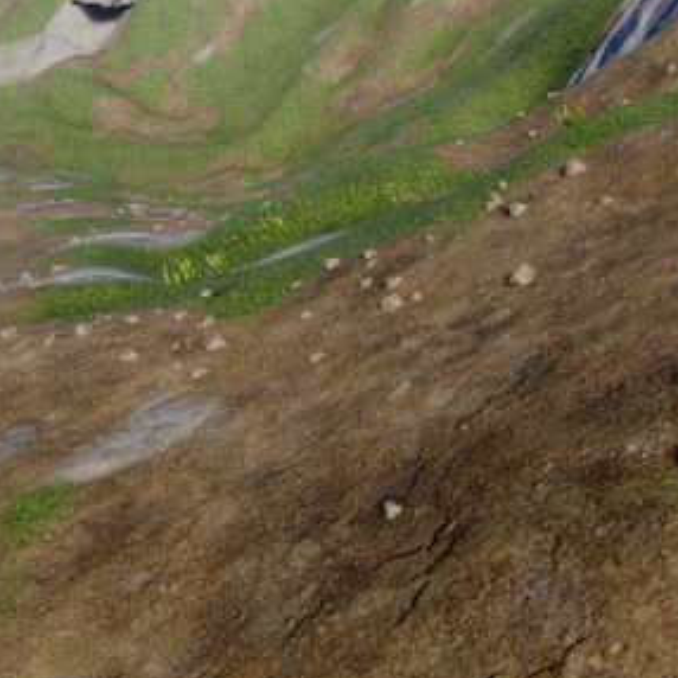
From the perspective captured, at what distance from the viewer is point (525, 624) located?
4.17 m

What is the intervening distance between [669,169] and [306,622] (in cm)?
749

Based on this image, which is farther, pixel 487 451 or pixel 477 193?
pixel 477 193

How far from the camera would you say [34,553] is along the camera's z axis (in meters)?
8.15

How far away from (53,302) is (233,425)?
881 cm

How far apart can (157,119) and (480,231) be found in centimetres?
5812

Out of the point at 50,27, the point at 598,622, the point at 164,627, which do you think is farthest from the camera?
the point at 50,27

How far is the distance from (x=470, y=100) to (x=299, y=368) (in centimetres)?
3620

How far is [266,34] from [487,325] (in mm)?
66343

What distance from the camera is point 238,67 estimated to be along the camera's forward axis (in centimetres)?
6732

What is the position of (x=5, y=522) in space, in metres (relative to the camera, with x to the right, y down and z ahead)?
(-3.72, 2.10, 8.80)

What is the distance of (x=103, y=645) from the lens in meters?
6.60

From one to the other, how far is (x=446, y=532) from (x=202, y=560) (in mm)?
2758

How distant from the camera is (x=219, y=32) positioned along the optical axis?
70.0 metres

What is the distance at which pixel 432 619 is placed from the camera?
4679 millimetres

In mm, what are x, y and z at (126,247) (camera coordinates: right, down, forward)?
(-6242, -2657, 23412)

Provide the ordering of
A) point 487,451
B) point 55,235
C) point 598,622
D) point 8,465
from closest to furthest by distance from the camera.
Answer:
point 598,622 < point 487,451 < point 8,465 < point 55,235

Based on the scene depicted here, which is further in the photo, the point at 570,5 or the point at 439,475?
the point at 570,5

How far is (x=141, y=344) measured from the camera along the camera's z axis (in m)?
12.5

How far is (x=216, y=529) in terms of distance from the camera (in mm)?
7371

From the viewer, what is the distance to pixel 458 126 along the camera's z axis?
40.6 metres

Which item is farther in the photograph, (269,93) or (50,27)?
(50,27)

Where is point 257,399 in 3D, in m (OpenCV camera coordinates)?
(-0.98, 0.78, 9.54)
